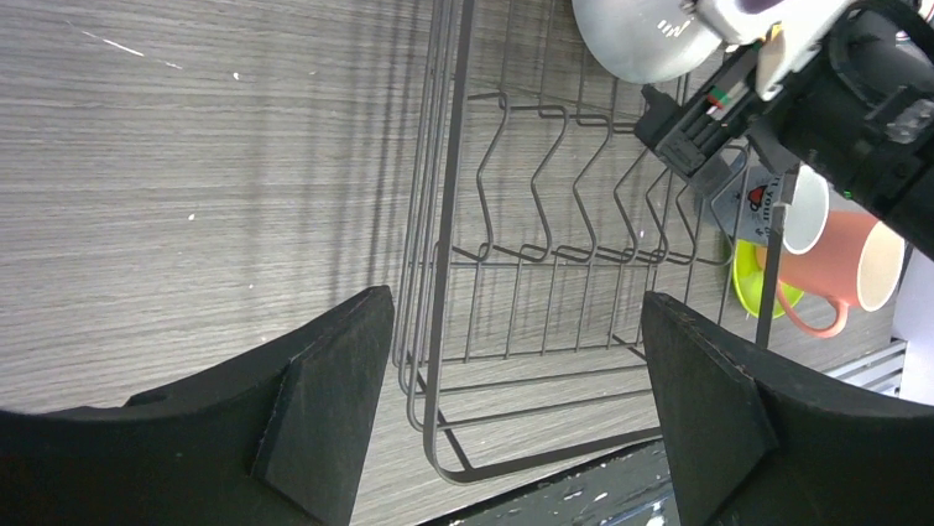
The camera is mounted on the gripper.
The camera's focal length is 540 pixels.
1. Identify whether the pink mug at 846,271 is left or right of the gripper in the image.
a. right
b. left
a
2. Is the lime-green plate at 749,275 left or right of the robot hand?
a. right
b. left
a
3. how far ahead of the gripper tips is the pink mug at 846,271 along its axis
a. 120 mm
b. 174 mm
b
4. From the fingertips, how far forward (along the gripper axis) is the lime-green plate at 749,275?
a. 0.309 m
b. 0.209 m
b
